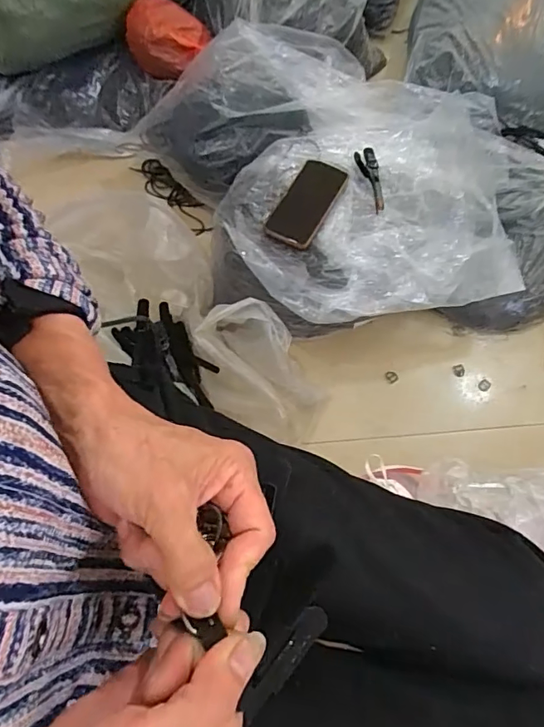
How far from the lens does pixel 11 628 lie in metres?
0.191

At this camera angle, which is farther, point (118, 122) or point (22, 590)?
point (118, 122)

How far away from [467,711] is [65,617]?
0.805 feet

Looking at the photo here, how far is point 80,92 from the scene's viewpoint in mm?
1040

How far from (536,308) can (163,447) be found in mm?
813

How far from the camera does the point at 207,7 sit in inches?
43.02

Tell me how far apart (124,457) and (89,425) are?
2.7cm

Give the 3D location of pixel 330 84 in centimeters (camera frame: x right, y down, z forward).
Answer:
(11.2, -51.4, 88.3)

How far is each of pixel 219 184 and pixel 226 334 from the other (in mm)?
304

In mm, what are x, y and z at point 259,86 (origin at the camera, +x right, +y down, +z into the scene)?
(-19, -503, 882)

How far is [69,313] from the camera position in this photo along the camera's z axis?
0.916 ft

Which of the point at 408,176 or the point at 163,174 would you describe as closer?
the point at 408,176

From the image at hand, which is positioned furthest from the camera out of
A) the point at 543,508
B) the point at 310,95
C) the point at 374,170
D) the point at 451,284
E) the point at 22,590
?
the point at 310,95

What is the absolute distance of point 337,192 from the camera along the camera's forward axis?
785 mm

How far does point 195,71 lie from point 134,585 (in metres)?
0.944

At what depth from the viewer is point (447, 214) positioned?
2.351 feet

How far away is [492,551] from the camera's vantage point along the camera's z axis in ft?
1.069

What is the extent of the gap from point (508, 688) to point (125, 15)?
4.173 feet

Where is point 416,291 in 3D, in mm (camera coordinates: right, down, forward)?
(222, -110, 723)

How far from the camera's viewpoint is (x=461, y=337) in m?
0.873

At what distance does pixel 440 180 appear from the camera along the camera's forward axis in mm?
744

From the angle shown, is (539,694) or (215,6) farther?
(215,6)

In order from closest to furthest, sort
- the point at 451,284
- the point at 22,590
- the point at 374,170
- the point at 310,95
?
the point at 22,590 < the point at 451,284 < the point at 374,170 < the point at 310,95
